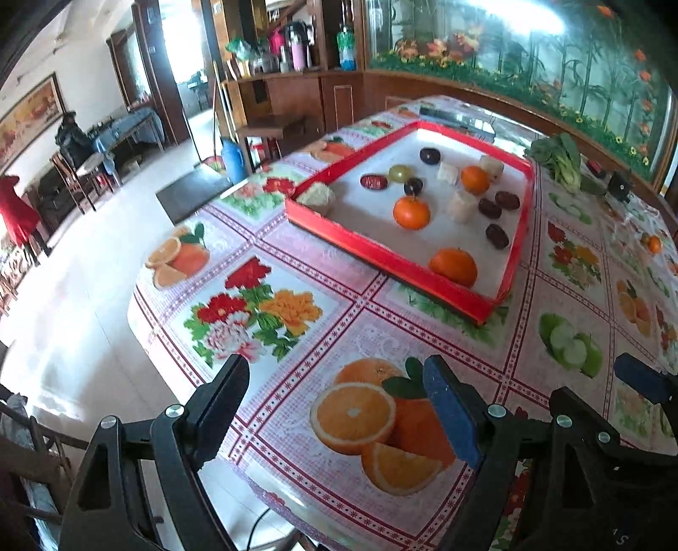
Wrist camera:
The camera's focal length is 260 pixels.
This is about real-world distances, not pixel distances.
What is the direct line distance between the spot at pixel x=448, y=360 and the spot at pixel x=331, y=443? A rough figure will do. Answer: 92 mm
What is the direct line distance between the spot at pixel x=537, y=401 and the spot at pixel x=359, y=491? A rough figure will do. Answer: 135 mm
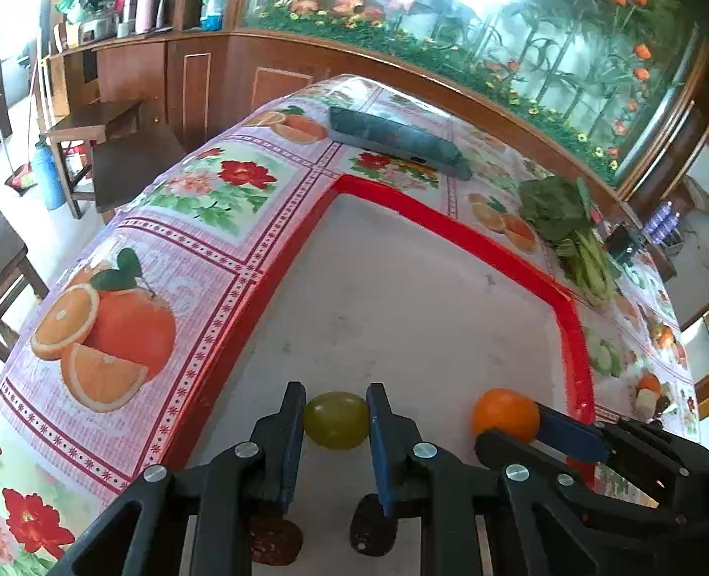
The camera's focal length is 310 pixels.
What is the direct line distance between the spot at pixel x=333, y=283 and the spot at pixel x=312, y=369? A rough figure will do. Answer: 53 mm
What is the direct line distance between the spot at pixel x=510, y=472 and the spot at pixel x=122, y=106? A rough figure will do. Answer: 1402 mm
